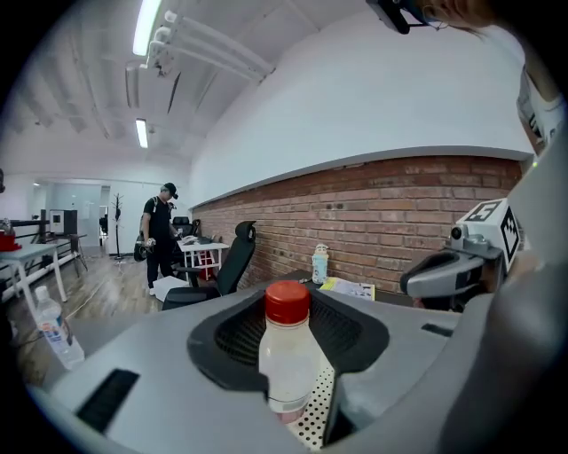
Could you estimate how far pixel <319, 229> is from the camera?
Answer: 33.3 inches.
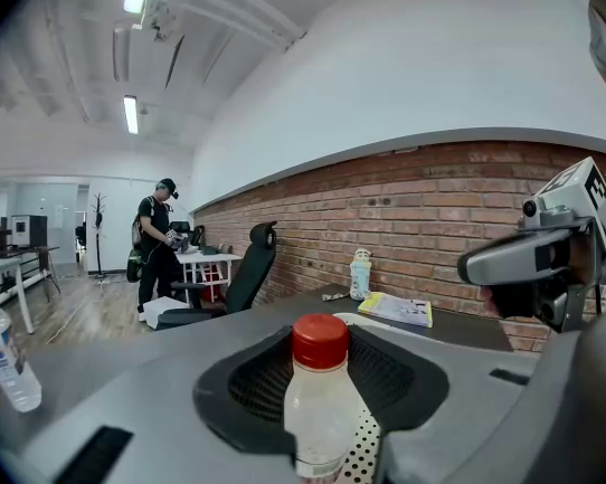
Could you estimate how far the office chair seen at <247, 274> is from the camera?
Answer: 40.2 inches.
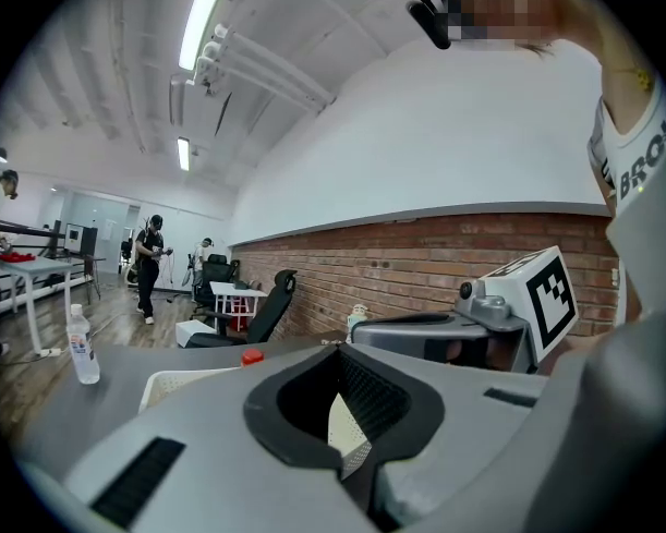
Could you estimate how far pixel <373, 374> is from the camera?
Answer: 2.8 inches.
